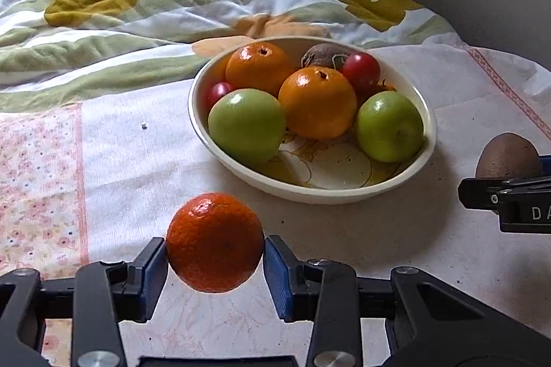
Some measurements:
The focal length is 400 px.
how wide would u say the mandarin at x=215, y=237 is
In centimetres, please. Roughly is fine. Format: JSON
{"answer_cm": 4}
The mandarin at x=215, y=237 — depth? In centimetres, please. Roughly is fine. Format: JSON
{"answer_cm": 13}
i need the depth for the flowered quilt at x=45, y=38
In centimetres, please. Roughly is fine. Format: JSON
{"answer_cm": 79}
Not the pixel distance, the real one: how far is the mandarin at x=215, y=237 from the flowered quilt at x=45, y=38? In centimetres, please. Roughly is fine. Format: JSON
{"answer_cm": 80}
